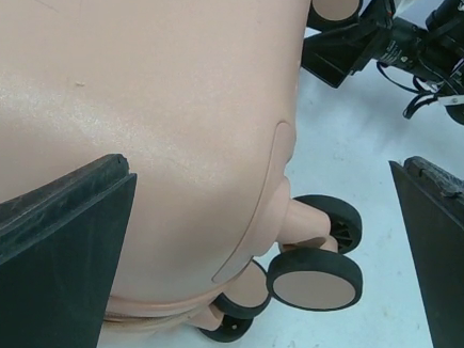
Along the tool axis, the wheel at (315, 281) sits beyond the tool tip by 0.7 cm.
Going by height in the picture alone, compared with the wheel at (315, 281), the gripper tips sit higher.
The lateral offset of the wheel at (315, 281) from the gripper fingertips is 2.4 cm to the right.
